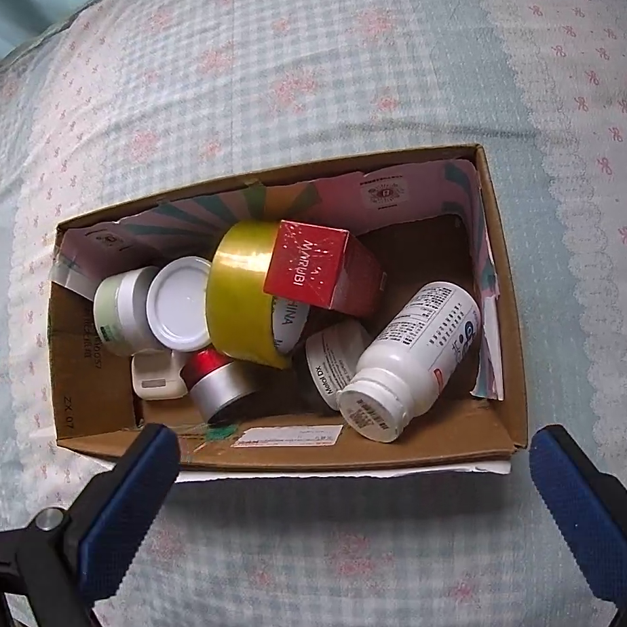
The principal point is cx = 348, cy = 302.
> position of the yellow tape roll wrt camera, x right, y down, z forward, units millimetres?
-65, -4, 234
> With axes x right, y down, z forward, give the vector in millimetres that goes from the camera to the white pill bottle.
27, 30, 215
